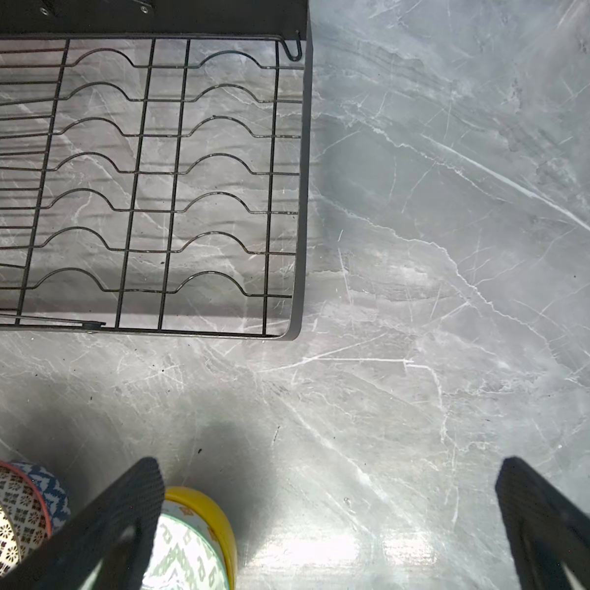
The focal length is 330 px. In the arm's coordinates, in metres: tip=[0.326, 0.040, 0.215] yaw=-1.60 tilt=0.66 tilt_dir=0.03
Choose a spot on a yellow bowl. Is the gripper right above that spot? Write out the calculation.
Yellow bowl: at (187, 496)
Where the gripper would land: (341, 393)
Error right in the image ≈ -0.110 m
Error up in the image ≈ -0.062 m
Image right, in the arm's axes = (cos(yaw), sin(yaw)) = (cos(-1.60), sin(-1.60)) = (-0.029, -1.000)
Image up, in the arm's axes = (-sin(yaw), cos(yaw)) = (1.000, -0.029)
Move = error right × image right + error up × image up = -0.110 × (-0.029, -1.000) + (-0.062) × (1.000, -0.029) = (-0.059, 0.112) m
New position = tip + move = (0.326, 0.040) + (-0.059, 0.112) = (0.267, 0.152) m
Distance to move = √((-0.059)² + 0.112²) = 0.127 m
Lined up (within 0.02 m)? 0.127 ≥ 0.02, so no
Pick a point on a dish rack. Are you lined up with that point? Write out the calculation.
Dish rack: at (92, 150)
Where the gripper would land: (341, 393)
Error right in the image ≈ -0.250 m
Error up in the image ≈ 0.222 m
Image right, in the arm's axes = (cos(yaw), sin(yaw)) = (cos(-1.60), sin(-1.60)) = (-0.029, -1.000)
Image up, in the arm's axes = (-sin(yaw), cos(yaw)) = (1.000, -0.029)
Move = error right × image right + error up × image up = -0.250 × (-0.029, -1.000) + 0.222 × (1.000, -0.029) = (0.229, 0.244) m
New position = tip + move = (0.326, 0.040) + (0.229, 0.244) = (0.555, 0.284) m
Distance to move = √(0.229² + 0.244²) = 0.335 m
Lined up (within 0.02 m)? 0.335 ≥ 0.02, so no
